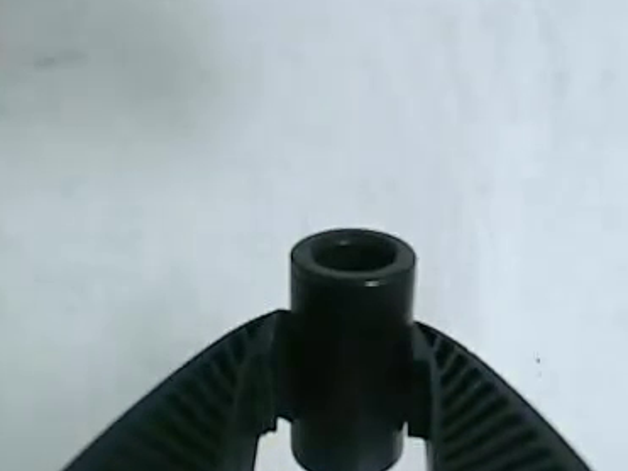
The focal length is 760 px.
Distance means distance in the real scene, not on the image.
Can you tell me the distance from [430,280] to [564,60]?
6.8 cm

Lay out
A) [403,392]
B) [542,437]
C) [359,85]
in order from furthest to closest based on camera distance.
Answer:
[359,85]
[403,392]
[542,437]

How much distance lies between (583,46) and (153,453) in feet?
0.484

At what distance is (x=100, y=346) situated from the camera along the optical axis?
218 mm

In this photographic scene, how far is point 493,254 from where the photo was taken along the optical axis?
205 millimetres

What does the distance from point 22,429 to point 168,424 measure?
13.7 cm

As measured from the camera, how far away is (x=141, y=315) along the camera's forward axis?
0.705 feet

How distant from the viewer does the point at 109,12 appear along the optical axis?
196 millimetres

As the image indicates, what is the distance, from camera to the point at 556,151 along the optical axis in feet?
0.646

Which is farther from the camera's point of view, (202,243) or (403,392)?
(202,243)

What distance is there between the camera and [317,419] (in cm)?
13.1

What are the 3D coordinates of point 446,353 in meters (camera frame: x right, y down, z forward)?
(0.022, 0.020, 0.128)

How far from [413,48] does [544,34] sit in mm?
33

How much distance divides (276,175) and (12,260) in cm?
7.5

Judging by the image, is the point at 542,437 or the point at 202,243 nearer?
the point at 542,437

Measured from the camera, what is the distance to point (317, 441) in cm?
13.3

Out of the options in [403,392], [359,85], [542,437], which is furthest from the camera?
[359,85]

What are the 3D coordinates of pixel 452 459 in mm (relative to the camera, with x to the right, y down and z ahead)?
(18, 29, 98)

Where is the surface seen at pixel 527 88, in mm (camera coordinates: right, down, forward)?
(55, -38, 193)

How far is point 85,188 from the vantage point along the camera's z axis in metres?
0.207

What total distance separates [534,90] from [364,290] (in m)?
0.099

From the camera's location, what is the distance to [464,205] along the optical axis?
202 mm

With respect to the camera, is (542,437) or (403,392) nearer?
(542,437)
